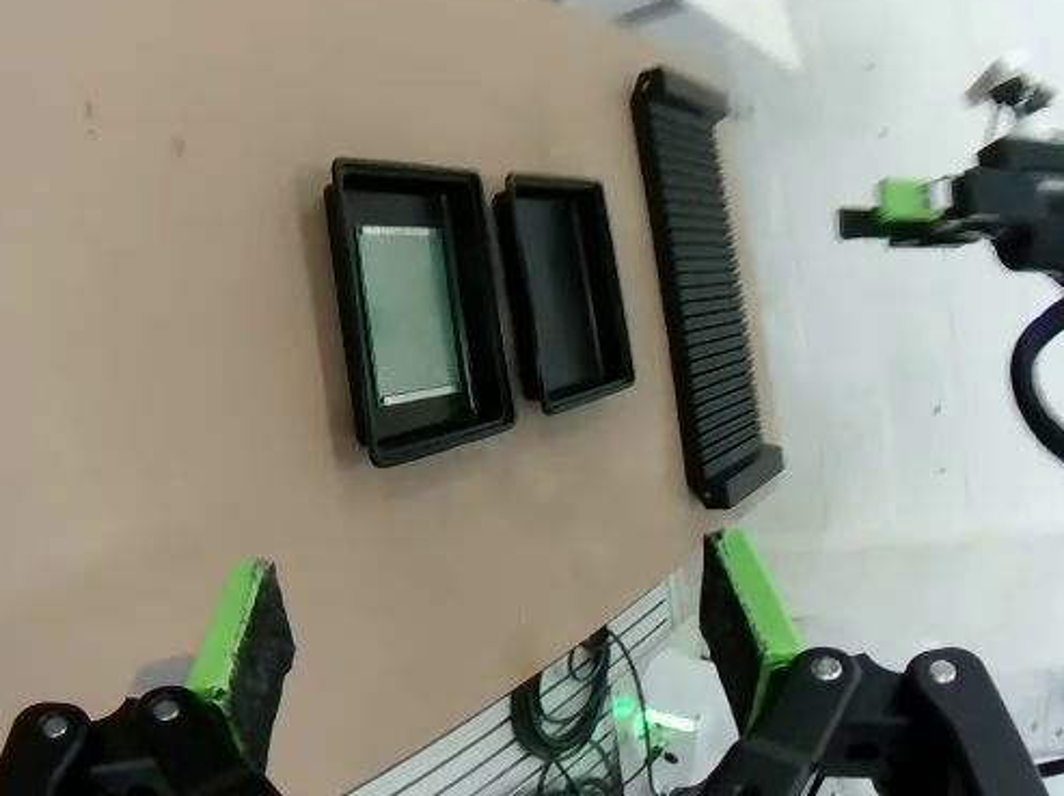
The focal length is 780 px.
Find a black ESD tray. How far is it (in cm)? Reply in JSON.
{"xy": [551, 216], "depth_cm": 66.5}
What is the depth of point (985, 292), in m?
1.571
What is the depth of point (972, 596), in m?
1.577
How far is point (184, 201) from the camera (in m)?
0.403
